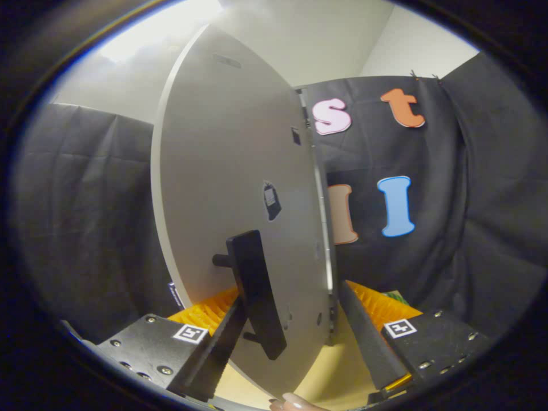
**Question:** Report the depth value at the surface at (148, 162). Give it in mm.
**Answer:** 885 mm.

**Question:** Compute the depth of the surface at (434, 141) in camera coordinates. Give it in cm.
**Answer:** 53.0 cm.

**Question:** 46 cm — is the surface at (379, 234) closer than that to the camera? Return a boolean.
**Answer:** False

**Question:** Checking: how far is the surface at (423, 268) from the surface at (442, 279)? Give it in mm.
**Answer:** 160 mm.

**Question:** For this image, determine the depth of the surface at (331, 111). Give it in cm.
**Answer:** 73.7 cm.

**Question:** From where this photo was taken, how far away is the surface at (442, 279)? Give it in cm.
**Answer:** 56.1 cm.

